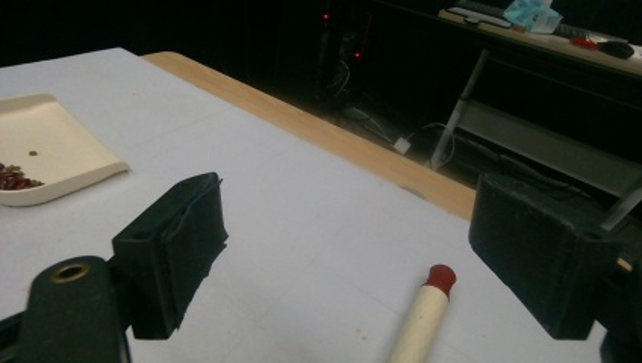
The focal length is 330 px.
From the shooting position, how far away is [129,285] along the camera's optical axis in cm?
6.4

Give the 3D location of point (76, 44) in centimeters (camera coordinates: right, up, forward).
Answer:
(-73.1, 41.0, 97.8)

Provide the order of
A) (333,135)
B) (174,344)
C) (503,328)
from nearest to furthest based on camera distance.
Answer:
(174,344)
(503,328)
(333,135)

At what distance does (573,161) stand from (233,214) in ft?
5.19

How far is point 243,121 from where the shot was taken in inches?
17.35

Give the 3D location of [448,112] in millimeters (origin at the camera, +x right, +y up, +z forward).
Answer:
(627, 335, 1601)

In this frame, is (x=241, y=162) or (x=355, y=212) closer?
(x=355, y=212)

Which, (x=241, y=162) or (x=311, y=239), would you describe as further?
(x=241, y=162)

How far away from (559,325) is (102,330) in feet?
0.28

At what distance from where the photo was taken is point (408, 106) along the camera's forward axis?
5.870 feet

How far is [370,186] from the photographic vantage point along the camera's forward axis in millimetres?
374

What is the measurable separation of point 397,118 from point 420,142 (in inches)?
8.56

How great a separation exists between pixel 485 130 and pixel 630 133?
50.2 cm

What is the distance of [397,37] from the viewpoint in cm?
170.9

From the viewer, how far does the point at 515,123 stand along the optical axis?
1438 mm

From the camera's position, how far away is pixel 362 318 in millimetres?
246

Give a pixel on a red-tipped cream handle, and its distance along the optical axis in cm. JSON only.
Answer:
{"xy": [424, 313], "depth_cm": 23.3}

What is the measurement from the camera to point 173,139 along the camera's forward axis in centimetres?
38.5
